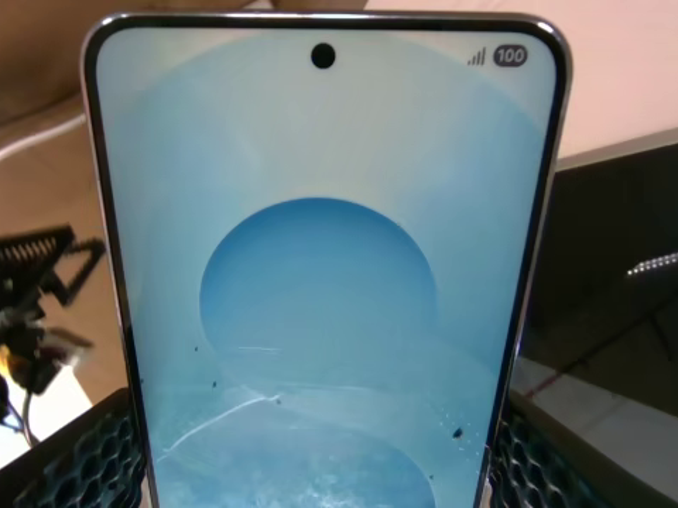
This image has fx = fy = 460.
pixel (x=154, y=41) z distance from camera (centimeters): 6.6
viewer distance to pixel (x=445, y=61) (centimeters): 6.9
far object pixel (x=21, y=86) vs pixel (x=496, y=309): pixel (x=21, y=86)
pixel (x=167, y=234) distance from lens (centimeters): 7.6
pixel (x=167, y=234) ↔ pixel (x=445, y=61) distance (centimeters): 5.2
